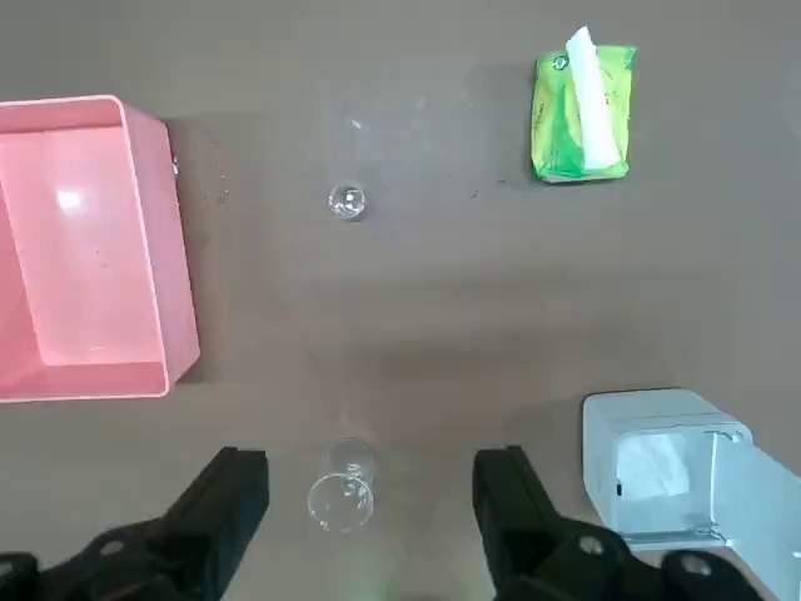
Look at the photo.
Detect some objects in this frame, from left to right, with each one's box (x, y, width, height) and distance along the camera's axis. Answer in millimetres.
- pink plastic bin: [0, 96, 199, 306], 624 mm
- clear plastic cup: [308, 438, 67, 95], 677 mm
- clear glass ball: [328, 183, 37, 37], 589 mm
- green tissue pack: [531, 45, 106, 138], 518 mm
- light blue plastic box: [583, 389, 218, 211], 622 mm

